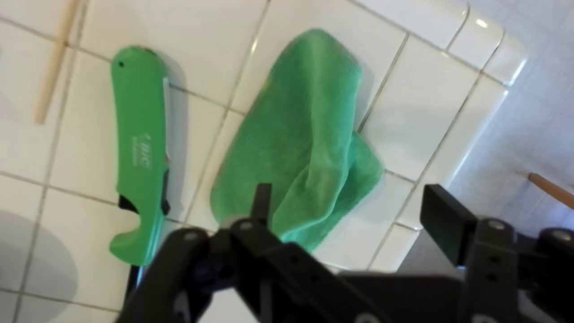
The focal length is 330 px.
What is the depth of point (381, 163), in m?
0.303
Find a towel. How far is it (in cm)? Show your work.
Location: (287, 148)
Edges: (246, 114), (375, 185)
Span in pixels = √((375 − 246)² + (185 − 114)²) = 147 px
Real span ≈ 13.2 cm
Distance from the camera = focal length × real span ÷ span in pixels = 330 × 13.2 ÷ 147 = 29.6 cm
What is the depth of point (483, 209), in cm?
157.8
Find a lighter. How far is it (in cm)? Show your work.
Location: (139, 144)
Edges: (138, 266), (139, 47)
Span in pixels = √((139 − 138)² + (266 − 47)²) = 219 px
Real span ≈ 17.9 cm
Distance from the camera = focal length × real span ÷ span in pixels = 330 × 17.9 ÷ 219 = 27.0 cm
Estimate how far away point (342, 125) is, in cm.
25.7
